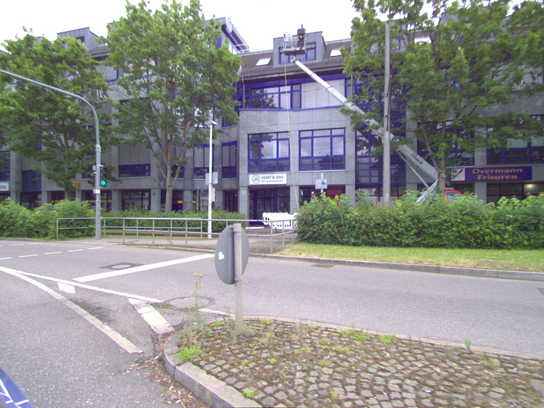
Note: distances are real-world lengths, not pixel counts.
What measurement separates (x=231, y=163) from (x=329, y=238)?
56.8ft

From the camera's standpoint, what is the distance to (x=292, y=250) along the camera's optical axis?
32.2ft

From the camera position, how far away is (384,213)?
461 inches

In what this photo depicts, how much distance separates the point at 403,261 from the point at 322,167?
15708 mm

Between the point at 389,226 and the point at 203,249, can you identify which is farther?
the point at 389,226

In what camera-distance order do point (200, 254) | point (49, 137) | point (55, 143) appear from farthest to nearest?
point (49, 137)
point (55, 143)
point (200, 254)

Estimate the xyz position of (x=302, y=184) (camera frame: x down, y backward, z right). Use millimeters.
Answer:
(-1299, -23362, 2054)

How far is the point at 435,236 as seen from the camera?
37.2 feet

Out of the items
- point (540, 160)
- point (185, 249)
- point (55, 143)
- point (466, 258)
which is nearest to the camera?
point (466, 258)

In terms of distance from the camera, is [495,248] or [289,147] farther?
[289,147]

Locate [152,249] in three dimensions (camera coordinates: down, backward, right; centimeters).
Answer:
(147, -1119, -397)

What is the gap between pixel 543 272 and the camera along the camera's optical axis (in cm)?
648

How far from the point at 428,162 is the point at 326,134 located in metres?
6.64

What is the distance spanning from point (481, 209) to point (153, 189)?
72.9 ft

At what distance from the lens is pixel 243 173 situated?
79.8ft

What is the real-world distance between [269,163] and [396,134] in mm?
8765

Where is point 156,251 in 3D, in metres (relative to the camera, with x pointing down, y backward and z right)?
(1.45, -10.56, -3.62)

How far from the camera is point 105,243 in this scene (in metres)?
13.0

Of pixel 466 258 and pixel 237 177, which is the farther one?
pixel 237 177

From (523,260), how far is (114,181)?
78.7 feet

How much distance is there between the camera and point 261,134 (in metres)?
24.4

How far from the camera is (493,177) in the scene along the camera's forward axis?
786 inches

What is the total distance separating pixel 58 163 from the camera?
2467 cm
